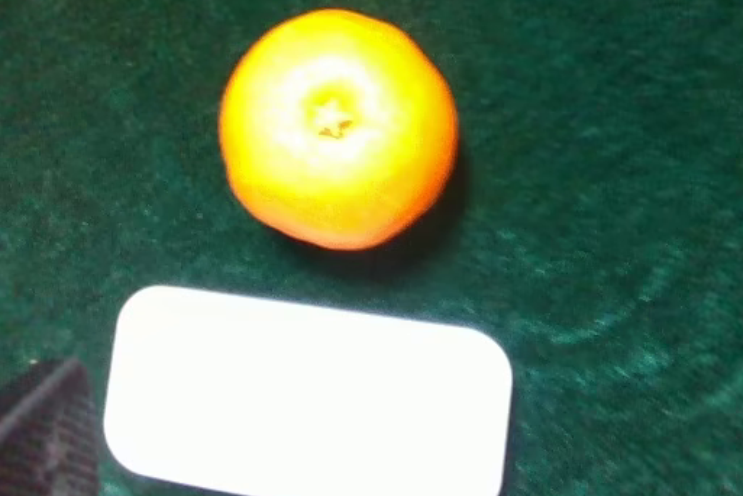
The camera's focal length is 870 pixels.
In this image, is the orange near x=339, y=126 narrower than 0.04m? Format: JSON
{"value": false}
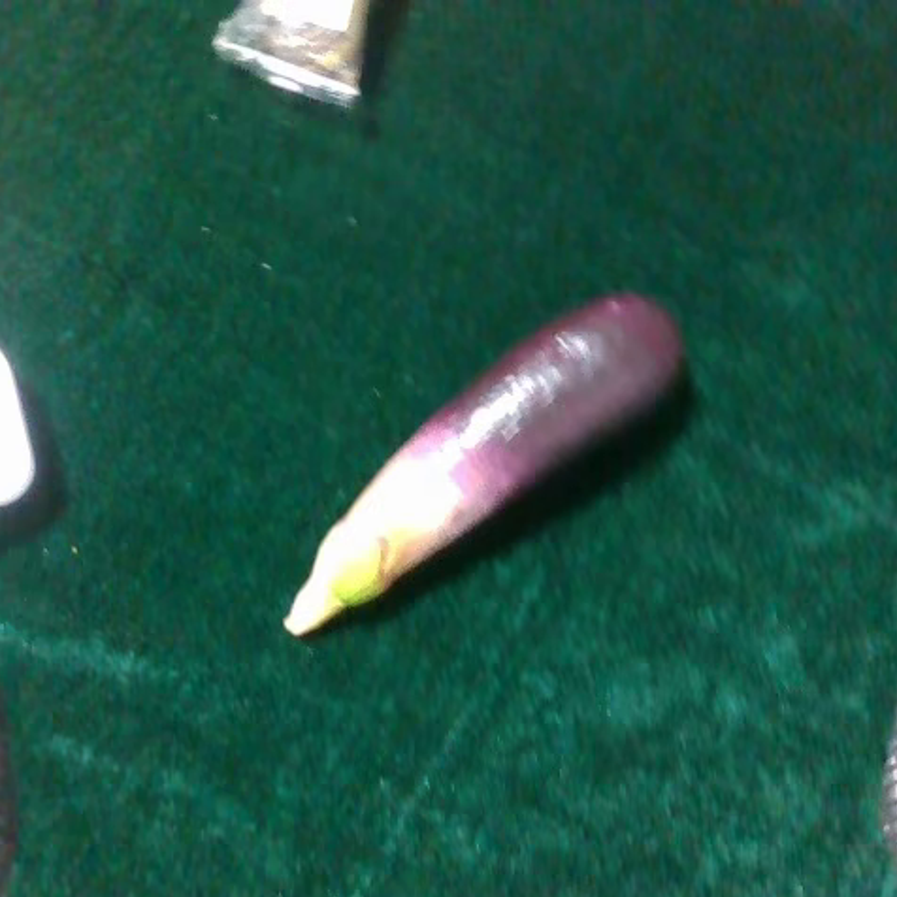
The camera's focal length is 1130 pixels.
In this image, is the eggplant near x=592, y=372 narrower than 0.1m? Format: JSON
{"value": true}
